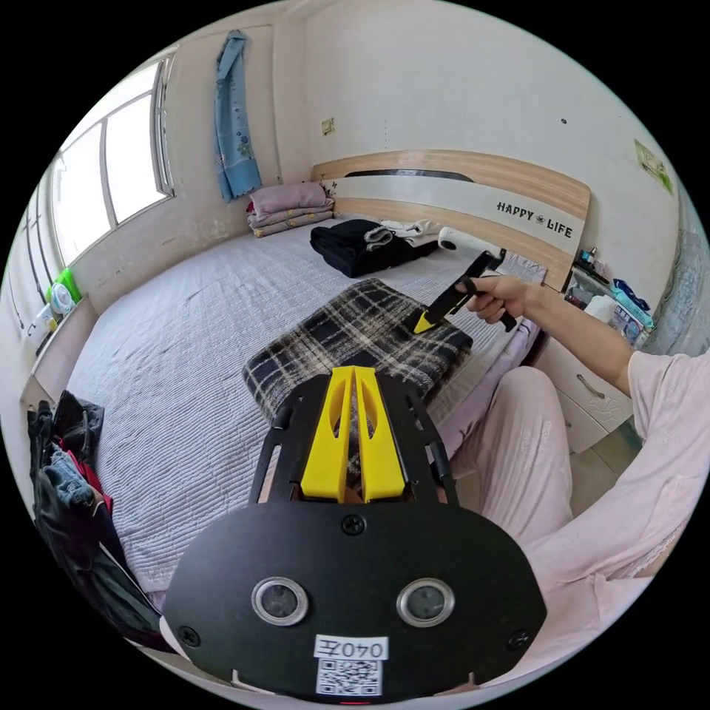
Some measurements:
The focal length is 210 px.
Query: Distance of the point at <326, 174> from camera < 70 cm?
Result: no
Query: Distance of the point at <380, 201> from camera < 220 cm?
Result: yes
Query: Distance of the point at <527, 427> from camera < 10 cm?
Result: no
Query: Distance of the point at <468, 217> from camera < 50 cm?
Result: no
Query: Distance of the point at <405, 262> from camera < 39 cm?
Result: no
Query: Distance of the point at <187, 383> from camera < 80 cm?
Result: yes
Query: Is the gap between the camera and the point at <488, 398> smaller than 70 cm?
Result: yes
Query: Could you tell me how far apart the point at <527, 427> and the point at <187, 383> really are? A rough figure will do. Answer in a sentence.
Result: My estimate is 79 cm.
